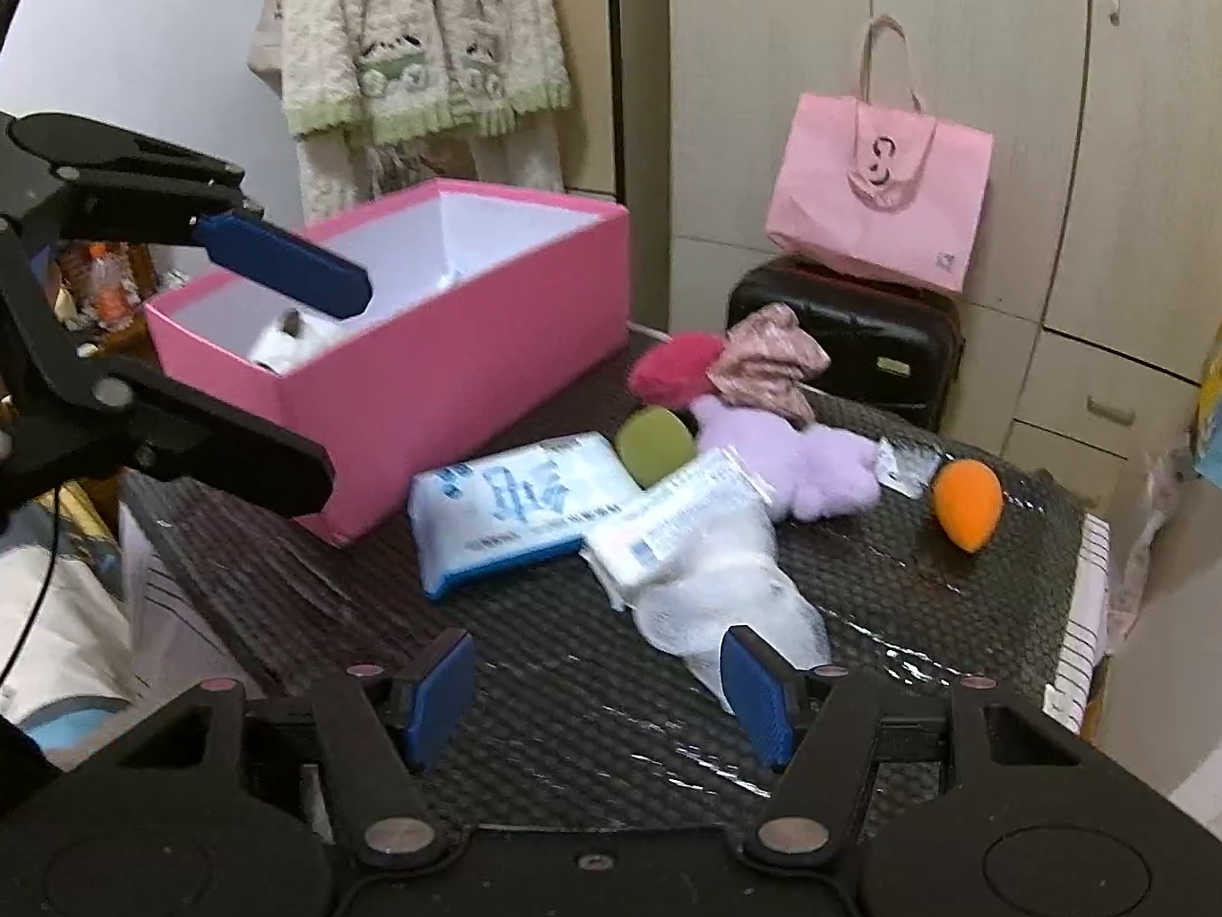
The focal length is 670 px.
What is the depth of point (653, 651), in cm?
28.8
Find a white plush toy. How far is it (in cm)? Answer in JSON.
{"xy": [292, 338], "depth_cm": 39.3}
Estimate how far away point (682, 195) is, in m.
1.129
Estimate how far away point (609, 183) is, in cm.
131.8
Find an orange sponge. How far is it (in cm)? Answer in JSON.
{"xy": [968, 500], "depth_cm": 31.6}
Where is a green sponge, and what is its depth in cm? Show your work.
Pixel: (654, 446)
Endpoints: (622, 463), (683, 423)
Apparent size = √((683 - 622)² + (463 - 423)²) = 73 px
Actual size ≈ 4.0 cm
Depth = focal length × actual size / apparent size = 670 × 4.0 / 73 = 36.7 cm
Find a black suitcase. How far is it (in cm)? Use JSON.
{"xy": [856, 338], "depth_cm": 88.3}
